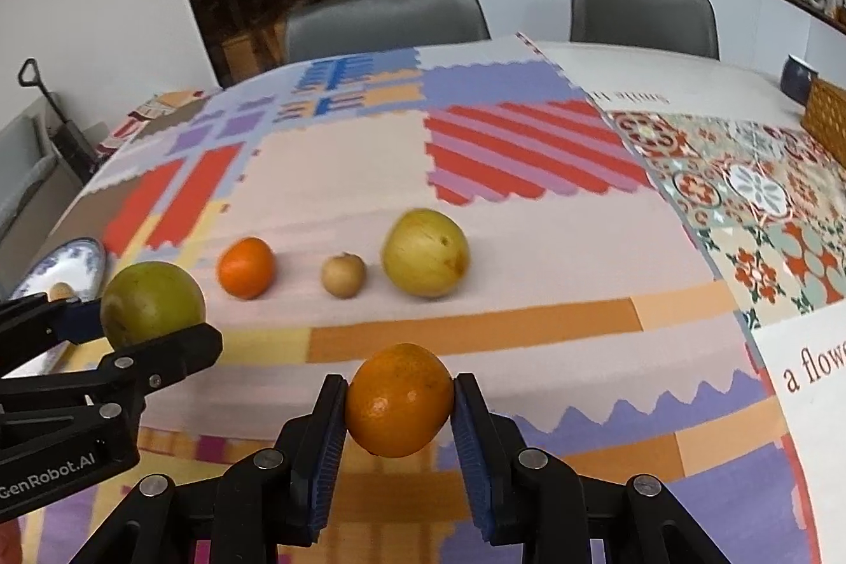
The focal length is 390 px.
How far away from the viewer does the yellowish fruit near [341, 276] sit (mm)?
226
Teleop here, how wide is the yellowish fruit near [341, 276] so I can set the jaws (mm)?
26
distance from the yellowish fruit near [341, 276] to the small orange near [398, 403] (mm)?
135
Tell me how far into the scene the yellow-green fruit near [151, 299] sits, measured from the camera. Measure in mm.
131
Not the length, the width: how wide is the small orange near [398, 403] (mm)?
28
